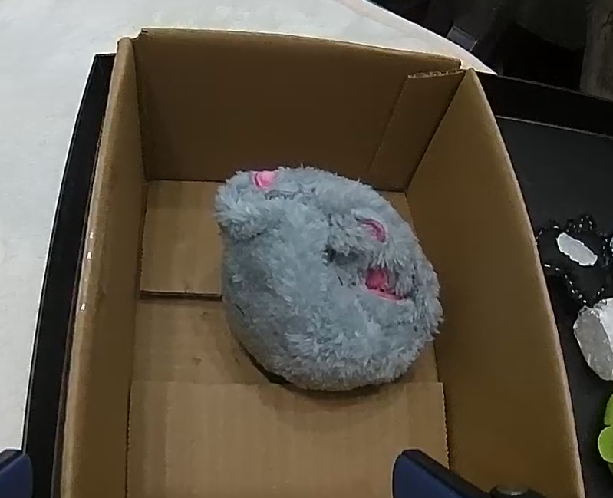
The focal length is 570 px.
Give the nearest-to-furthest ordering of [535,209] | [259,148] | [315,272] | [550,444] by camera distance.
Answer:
[550,444] → [315,272] → [259,148] → [535,209]

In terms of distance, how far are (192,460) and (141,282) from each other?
0.086m

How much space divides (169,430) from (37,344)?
0.215 ft

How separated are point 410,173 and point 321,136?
0.055 m

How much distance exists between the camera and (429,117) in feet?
0.875

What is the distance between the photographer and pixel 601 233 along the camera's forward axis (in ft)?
1.054

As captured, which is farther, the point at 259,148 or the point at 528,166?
the point at 528,166

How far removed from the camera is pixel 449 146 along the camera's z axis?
25.8 cm

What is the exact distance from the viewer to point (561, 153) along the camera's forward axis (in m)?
0.367

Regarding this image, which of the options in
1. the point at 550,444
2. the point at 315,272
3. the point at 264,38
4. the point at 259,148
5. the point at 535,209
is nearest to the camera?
the point at 550,444

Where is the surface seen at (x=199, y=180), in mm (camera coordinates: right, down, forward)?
(-54, -36, 289)

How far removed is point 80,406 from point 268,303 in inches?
3.42

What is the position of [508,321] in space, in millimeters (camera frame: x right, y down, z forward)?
(76, 25, 204)

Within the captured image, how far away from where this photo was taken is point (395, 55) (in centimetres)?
24.1

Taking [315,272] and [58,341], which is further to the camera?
[58,341]

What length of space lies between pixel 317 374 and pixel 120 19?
0.308m

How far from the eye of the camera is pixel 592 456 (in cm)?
25.7

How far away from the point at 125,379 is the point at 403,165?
0.175 meters

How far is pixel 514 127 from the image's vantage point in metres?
0.371

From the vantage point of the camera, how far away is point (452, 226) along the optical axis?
255 millimetres

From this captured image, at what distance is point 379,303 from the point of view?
0.712ft

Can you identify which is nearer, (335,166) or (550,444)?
(550,444)

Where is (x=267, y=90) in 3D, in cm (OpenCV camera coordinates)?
(-1.6, -7.2, 25.0)
